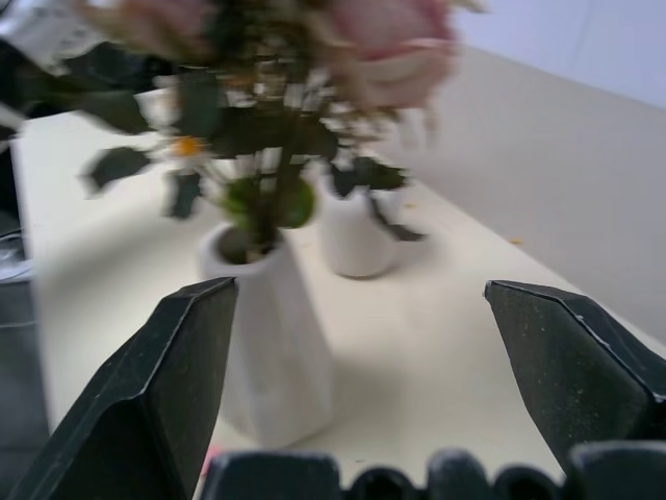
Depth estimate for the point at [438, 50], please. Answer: I'd say 112 mm.
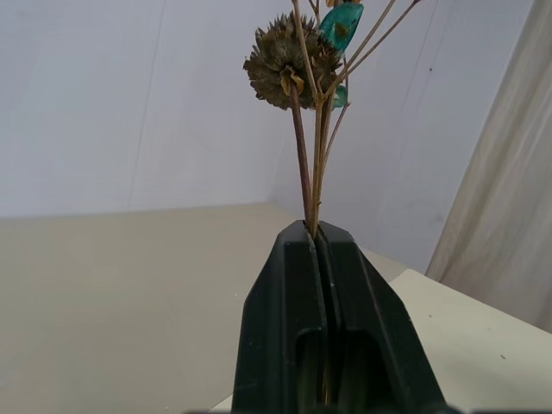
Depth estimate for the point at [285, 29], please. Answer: I'd say 102 mm.
